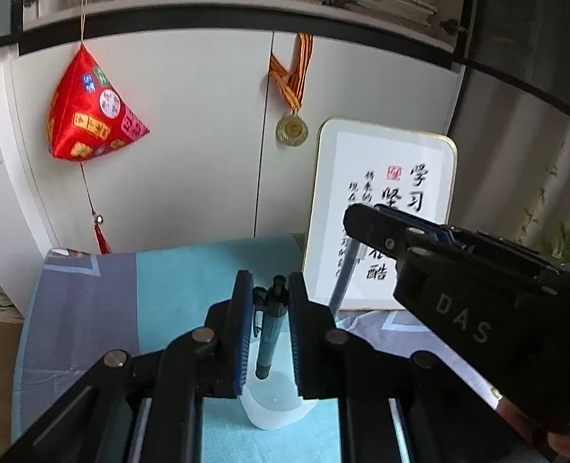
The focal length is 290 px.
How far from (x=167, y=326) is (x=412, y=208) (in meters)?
0.334

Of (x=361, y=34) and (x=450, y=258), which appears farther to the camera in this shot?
(x=361, y=34)

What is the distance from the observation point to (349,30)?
467 mm

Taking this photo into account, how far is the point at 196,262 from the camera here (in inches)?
15.80

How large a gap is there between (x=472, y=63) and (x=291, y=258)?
2.168 ft

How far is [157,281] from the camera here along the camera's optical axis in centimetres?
36.3

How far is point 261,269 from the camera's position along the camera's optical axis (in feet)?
1.346

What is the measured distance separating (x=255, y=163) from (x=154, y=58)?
0.296 meters

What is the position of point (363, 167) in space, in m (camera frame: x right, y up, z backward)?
(0.092, 0.073, -0.322)

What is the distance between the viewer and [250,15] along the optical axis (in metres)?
0.402

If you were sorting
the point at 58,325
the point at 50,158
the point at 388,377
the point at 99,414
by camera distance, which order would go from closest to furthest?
the point at 99,414, the point at 388,377, the point at 58,325, the point at 50,158

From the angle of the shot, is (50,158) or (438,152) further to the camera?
(50,158)

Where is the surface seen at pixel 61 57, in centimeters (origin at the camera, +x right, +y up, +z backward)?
(-38.7, 29.2, -31.4)

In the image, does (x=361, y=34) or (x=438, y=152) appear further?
(x=361, y=34)

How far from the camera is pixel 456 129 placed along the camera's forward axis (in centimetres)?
71.0

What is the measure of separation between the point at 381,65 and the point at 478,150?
0.384 m

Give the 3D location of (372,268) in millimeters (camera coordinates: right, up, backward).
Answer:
(112, -49, -355)

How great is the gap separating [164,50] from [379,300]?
1.697 ft

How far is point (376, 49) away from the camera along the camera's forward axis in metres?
0.494

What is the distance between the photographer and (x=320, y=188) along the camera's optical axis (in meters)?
0.325

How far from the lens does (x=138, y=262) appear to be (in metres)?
0.382

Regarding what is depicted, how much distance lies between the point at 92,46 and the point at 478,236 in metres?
0.563

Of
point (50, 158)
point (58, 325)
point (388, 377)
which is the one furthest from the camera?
point (50, 158)
